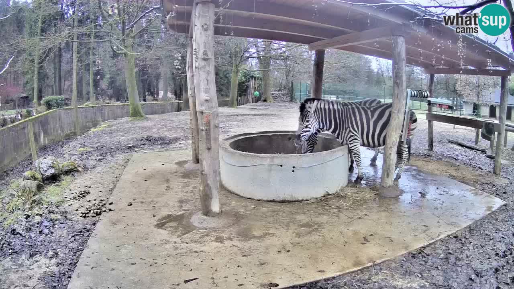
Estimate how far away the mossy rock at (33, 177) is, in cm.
641.8
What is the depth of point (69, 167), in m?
7.08
